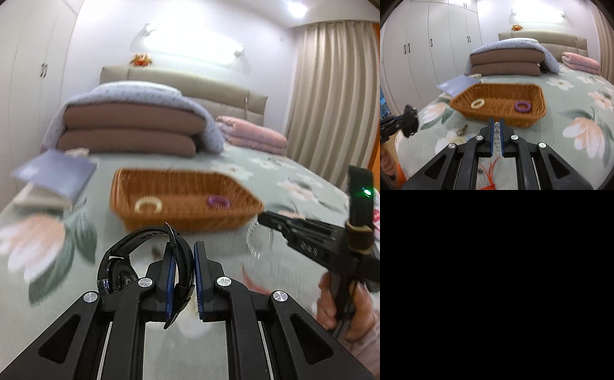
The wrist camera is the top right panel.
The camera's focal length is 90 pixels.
which is nearer, the basket at (511,118) or the key at (462,130) -> basket
Would the blue booklet at (457,84) be more than 20 cm from the camera in this shot? (yes/no) -> Yes
For this image, is the camera closer to the point at (522,61) or not, when compared with the point at (543,119)? (yes/no) -> No
How far back from the lens is the point at (458,123) in cm? -> 27.2
